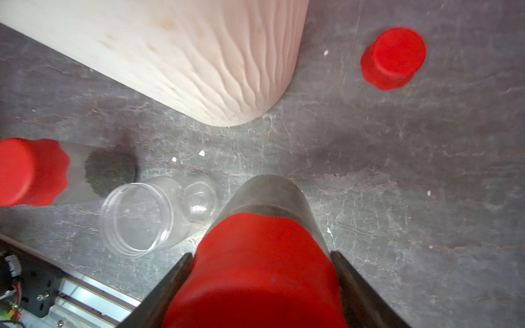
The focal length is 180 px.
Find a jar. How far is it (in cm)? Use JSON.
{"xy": [50, 171], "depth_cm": 19.0}
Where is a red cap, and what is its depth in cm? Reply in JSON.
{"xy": [392, 58], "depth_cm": 23.8}
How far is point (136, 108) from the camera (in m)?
0.319
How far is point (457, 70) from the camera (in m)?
0.252
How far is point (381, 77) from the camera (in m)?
0.248
